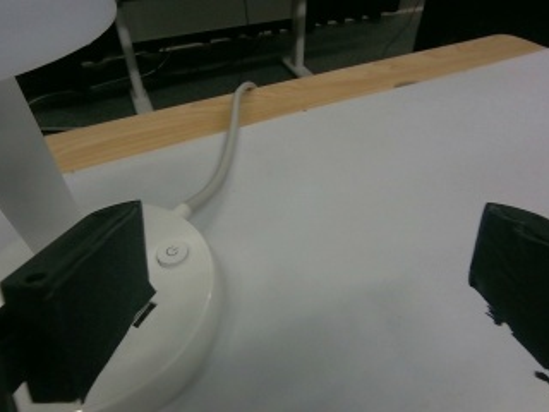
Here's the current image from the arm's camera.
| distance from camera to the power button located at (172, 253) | 18.5 centimetres |
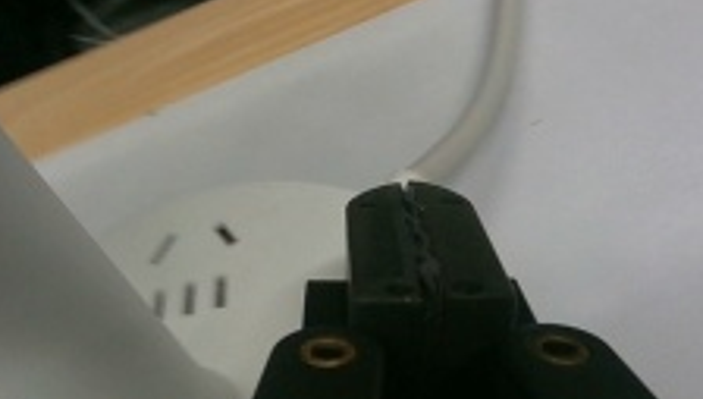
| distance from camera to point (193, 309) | 12.8 centimetres |
